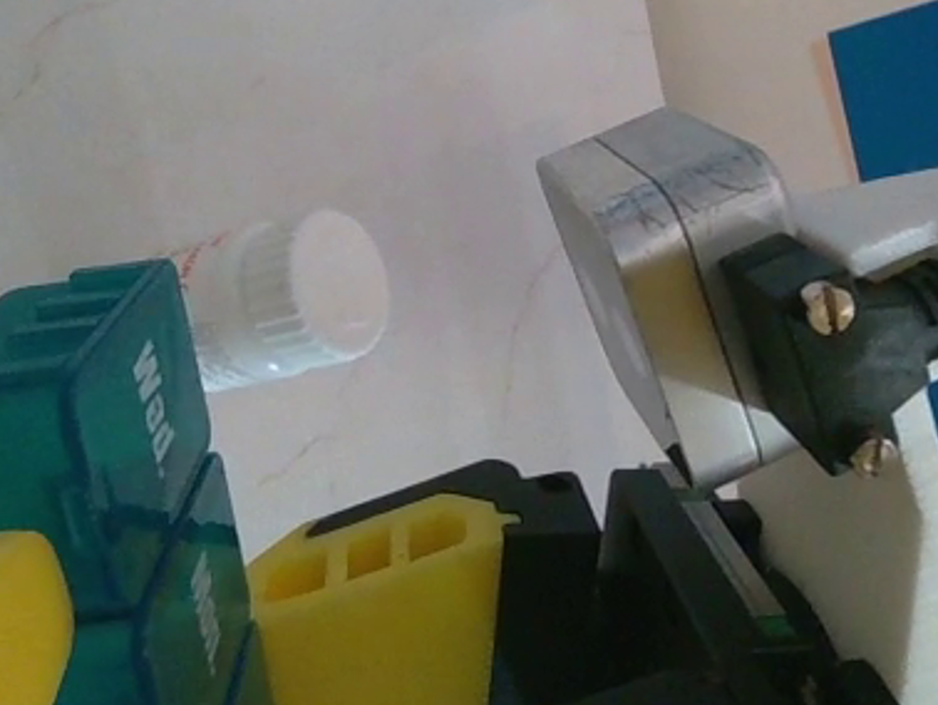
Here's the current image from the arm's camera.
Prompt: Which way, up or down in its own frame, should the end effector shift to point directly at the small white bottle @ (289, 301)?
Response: The gripper should go down.

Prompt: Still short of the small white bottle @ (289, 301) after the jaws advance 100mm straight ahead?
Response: Yes.

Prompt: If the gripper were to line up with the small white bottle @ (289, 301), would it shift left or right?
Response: For the small white bottle @ (289, 301), it's left.

